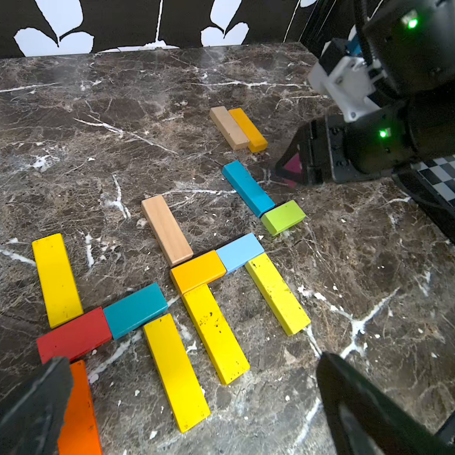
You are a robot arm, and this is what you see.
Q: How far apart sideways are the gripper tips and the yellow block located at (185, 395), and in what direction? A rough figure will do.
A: 4 mm left
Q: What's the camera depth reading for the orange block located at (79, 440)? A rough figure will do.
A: Approx. 201 mm
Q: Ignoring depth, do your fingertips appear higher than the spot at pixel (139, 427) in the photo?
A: Yep
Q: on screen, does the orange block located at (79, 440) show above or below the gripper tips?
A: Below
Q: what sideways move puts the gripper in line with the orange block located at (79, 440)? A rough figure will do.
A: 88 mm left
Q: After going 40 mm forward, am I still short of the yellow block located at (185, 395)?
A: Yep
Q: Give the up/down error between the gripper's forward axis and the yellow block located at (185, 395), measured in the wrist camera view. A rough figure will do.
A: 147 mm down
